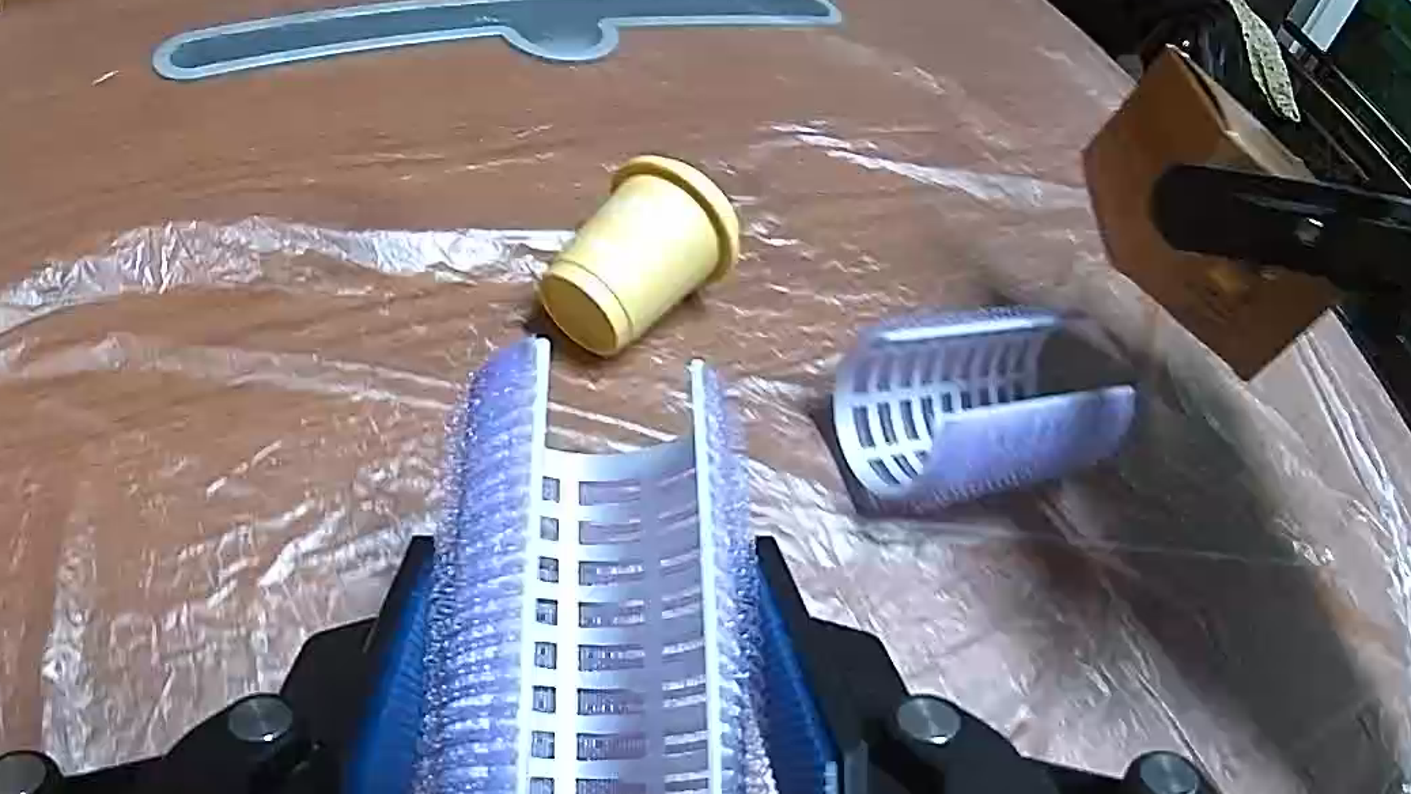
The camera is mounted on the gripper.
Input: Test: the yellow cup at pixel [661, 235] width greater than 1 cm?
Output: yes
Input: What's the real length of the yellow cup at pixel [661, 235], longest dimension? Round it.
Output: Around 0.05 m long.
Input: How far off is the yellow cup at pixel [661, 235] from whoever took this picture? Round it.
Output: 0.18 m, roughly.
